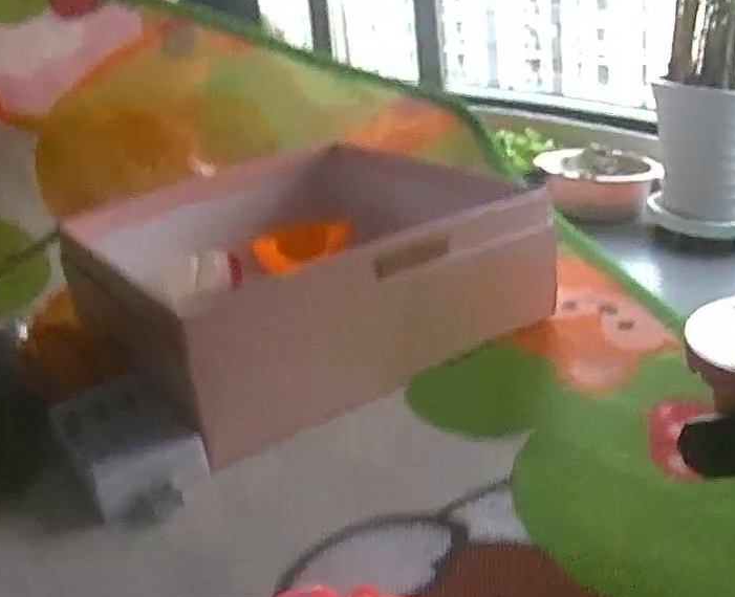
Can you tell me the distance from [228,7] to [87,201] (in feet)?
2.626

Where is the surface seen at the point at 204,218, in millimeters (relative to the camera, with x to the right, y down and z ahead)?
(-100, -52, 478)

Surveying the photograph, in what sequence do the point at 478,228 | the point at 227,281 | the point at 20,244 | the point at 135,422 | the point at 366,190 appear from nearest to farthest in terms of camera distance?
1. the point at 135,422
2. the point at 478,228
3. the point at 227,281
4. the point at 366,190
5. the point at 20,244

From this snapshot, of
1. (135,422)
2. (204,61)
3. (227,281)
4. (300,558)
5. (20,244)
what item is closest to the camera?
(300,558)

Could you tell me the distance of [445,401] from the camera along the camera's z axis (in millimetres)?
335

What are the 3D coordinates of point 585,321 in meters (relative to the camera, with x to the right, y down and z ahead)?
(0.112, 0.009, 0.396)

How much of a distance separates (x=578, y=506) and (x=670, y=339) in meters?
0.143

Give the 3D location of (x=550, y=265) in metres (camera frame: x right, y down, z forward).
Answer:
(0.091, -0.018, 0.385)

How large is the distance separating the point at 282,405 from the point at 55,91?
16.12 inches

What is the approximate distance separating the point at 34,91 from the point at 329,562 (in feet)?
1.626

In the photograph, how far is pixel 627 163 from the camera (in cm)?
223.9

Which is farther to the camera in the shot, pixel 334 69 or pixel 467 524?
pixel 334 69

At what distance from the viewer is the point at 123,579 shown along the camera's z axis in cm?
25.0

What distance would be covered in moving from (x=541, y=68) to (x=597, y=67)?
0.228 m

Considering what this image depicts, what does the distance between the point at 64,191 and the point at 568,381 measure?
0.426m

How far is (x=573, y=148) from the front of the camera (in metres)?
2.478

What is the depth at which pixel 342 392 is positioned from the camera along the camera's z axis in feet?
1.090

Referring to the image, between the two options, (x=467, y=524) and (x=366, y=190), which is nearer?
(x=467, y=524)

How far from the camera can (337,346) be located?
1.067 ft

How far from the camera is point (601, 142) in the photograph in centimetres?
240.7

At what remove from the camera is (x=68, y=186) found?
58.5 centimetres

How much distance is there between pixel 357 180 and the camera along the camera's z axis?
509 mm

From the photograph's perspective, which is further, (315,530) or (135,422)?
(135,422)
